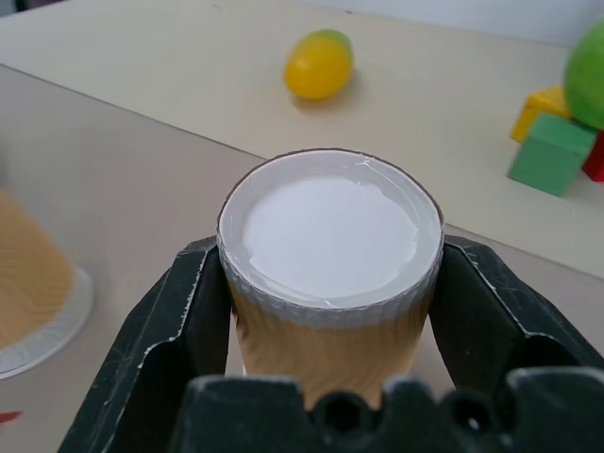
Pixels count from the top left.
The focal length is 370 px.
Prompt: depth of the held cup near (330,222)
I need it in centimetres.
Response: It's 8.8 cm away.

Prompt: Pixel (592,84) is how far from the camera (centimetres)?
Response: 25.8 cm.

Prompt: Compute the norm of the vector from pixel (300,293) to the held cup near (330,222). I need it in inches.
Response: It's about 0.9 in.

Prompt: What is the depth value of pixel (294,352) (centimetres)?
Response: I'd estimate 7.8 cm.

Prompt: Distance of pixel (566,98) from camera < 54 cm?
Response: yes

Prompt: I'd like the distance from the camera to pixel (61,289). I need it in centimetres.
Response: It's roughly 20.2 cm from the lens.

